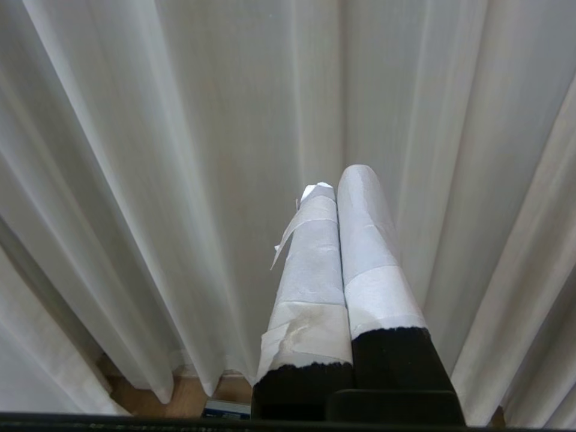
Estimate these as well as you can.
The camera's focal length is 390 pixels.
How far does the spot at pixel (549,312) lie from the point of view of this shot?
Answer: About 77.7 cm
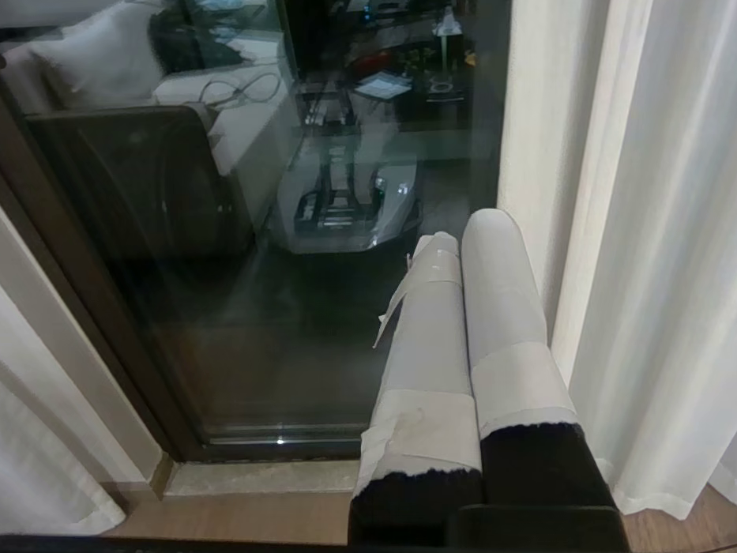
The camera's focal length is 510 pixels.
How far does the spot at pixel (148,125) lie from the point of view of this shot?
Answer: About 81.2 cm
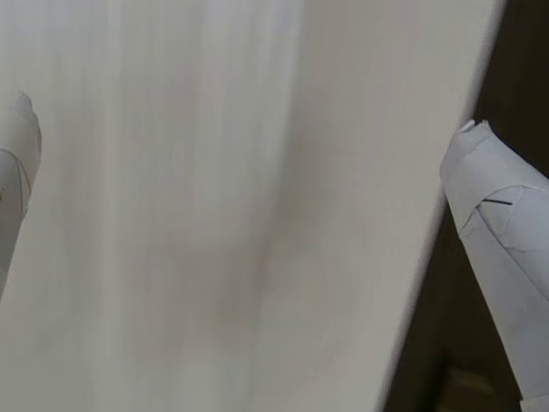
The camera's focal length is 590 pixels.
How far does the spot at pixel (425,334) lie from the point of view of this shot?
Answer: About 44.8 cm
